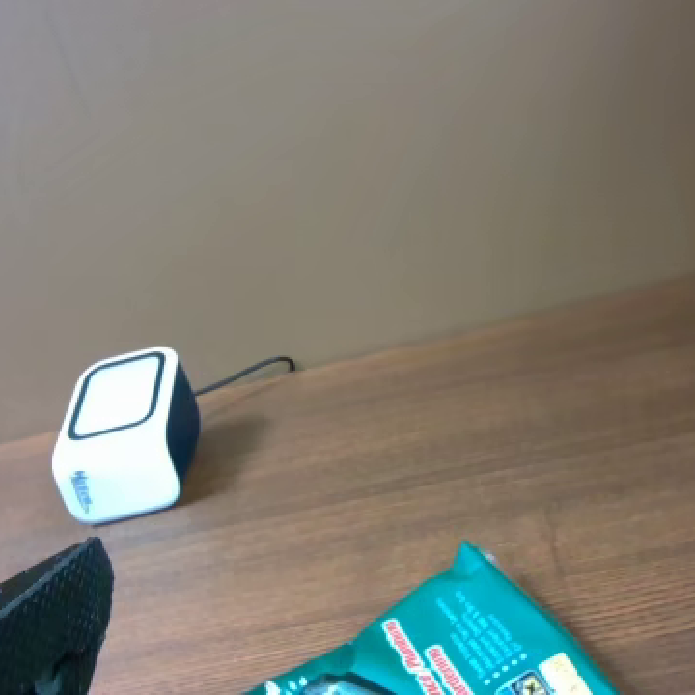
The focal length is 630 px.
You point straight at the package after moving 21 mm to the right and 156 mm down.
